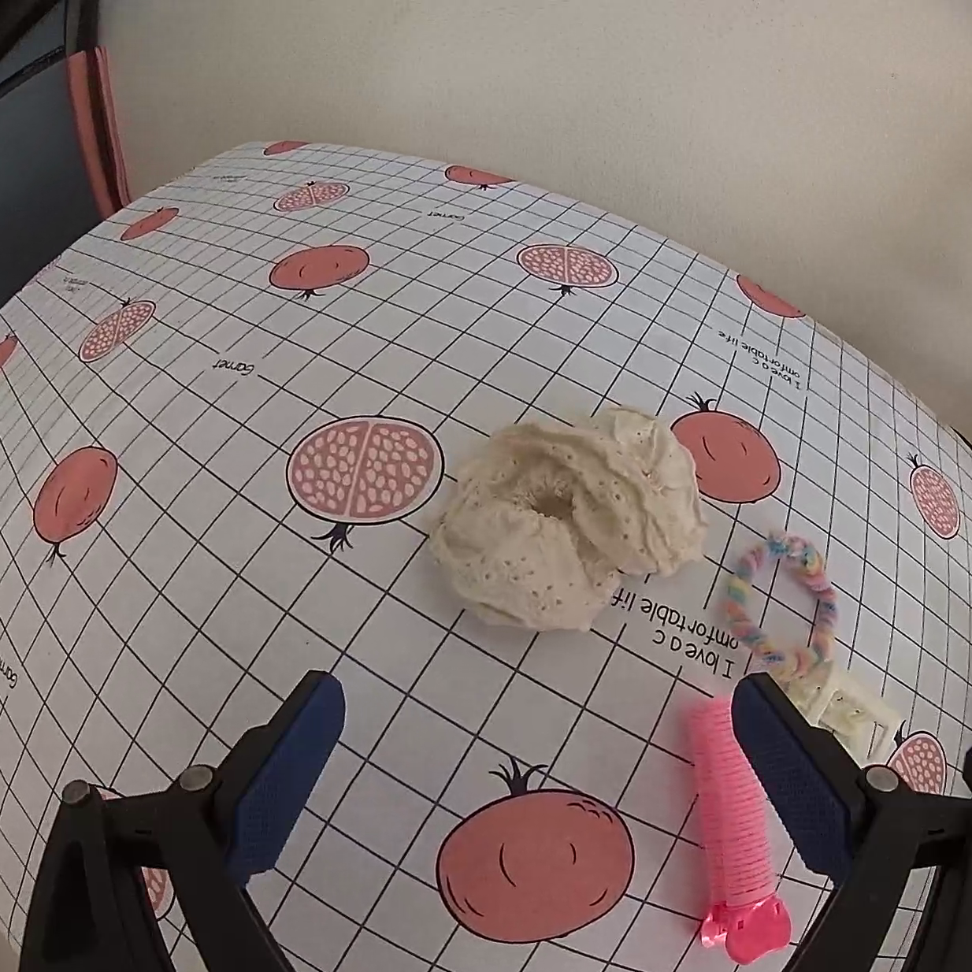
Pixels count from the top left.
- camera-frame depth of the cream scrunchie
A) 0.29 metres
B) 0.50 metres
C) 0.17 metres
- C) 0.17 metres
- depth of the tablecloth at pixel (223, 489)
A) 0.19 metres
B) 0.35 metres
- A) 0.19 metres
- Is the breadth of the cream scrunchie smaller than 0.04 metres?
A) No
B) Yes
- A) No
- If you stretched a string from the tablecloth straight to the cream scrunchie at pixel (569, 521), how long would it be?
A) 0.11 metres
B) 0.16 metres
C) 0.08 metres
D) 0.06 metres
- B) 0.16 metres
